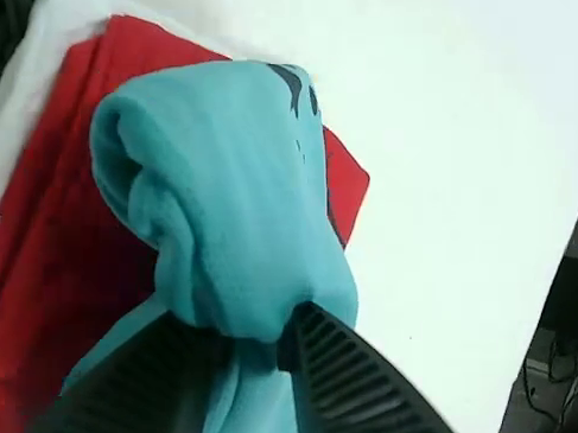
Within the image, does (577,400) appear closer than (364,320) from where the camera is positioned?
No

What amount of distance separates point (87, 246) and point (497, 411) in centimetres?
31.1

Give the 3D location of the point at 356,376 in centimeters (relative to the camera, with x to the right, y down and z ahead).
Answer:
(1.3, 3.0, 10.1)

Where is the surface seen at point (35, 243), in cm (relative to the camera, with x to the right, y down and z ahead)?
(-8.2, 0.9, 17.3)

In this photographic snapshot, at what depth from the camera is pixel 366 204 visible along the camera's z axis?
0.965 feet

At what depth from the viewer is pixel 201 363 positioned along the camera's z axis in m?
0.108

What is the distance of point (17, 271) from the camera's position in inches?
6.74

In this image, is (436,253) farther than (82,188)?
Yes

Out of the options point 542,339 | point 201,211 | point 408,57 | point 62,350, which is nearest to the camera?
point 201,211

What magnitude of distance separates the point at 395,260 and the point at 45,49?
0.209 meters

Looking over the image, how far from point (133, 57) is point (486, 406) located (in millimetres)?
317

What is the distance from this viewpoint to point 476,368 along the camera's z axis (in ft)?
1.158

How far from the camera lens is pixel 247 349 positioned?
0.130 meters

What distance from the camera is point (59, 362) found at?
0.175 meters

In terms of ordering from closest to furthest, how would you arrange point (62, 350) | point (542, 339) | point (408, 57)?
1. point (62, 350)
2. point (408, 57)
3. point (542, 339)

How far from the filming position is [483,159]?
32.7cm

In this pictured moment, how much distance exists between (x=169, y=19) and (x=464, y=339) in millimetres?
258

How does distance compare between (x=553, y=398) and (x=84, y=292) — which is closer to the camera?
(x=84, y=292)

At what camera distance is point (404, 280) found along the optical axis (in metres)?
0.315

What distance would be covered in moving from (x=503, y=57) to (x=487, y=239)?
0.360 feet

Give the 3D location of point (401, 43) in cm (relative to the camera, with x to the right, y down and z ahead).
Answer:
(6.0, -9.2, 28.8)

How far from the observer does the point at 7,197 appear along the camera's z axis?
0.179m

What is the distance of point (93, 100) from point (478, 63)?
226 millimetres
